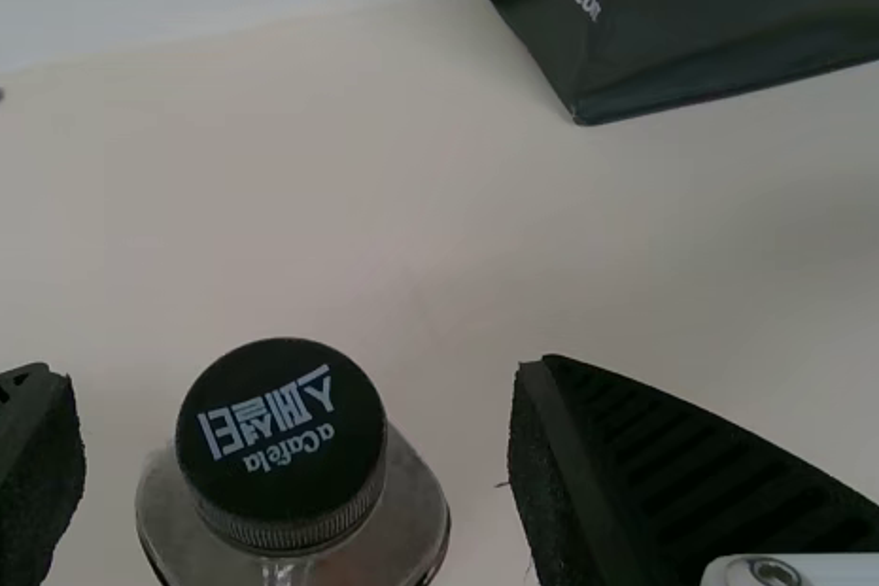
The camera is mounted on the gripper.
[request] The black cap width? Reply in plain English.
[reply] The real width of the black cap is roughly 3.8cm.
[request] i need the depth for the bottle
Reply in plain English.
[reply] From the viewpoint of this photo, the bottle is 12.9cm away.
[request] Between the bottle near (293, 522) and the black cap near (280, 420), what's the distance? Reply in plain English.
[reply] distance from the bottle near (293, 522) to the black cap near (280, 420) is roughly 1.9cm
